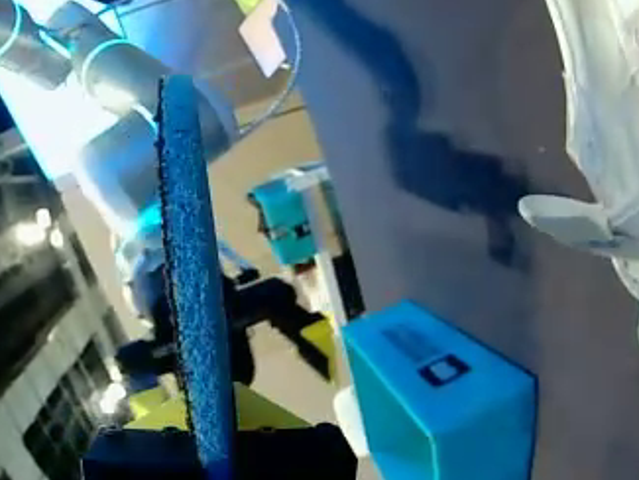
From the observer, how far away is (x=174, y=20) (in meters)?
1.812

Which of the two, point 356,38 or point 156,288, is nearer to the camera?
point 156,288

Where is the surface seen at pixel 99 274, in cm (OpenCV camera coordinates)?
(-129.5, 21.6, 221.8)

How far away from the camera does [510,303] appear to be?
0.437m

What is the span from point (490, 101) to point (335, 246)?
1.510 meters

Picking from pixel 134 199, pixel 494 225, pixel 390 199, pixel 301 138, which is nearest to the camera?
pixel 134 199

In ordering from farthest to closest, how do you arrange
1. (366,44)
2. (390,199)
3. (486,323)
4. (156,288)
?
(390,199) → (366,44) → (486,323) → (156,288)

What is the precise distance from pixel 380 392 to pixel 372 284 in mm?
259

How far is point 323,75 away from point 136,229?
1.714ft

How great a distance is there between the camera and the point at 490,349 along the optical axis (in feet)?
1.655

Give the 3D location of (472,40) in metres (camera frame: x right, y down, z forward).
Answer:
(0.154, -0.181, 0.343)

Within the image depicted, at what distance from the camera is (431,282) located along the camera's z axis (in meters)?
0.634

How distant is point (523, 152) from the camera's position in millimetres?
342

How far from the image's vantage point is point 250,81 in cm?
210.6

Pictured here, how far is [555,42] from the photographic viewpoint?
0.252 meters

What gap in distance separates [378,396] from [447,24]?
65.4cm

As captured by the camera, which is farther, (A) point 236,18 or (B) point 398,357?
(A) point 236,18

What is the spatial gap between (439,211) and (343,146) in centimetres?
34.2

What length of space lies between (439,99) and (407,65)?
0.066 m

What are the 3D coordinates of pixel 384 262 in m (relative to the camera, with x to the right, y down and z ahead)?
(0.130, 0.045, 0.823)

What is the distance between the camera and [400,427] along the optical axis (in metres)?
0.797

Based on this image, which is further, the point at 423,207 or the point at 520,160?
the point at 423,207

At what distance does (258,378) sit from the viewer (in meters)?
2.645
